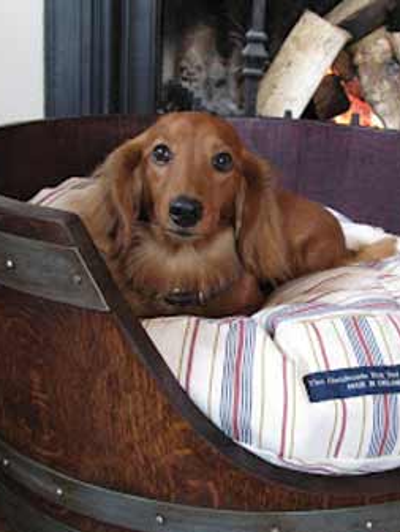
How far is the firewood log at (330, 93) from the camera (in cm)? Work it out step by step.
Edge pixels: (331, 72), (331, 119)
Actual span ≈ 12.3 cm
Apparent span = 119 - 72 = 47 px
Focal length ≈ 1040 px
Depth = focal length × actual span / apparent span = 1040 × 12.3 / 47 = 272.2 cm
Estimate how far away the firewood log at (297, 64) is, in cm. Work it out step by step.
Edge pixels: (324, 18), (264, 116)
Actual span ≈ 28.6 cm
Apparent span = √((324 - 264)² + (116 - 18)²) = 115 px
Depth = focal length × actual span / apparent span = 1040 × 28.6 / 115 = 258.6 cm
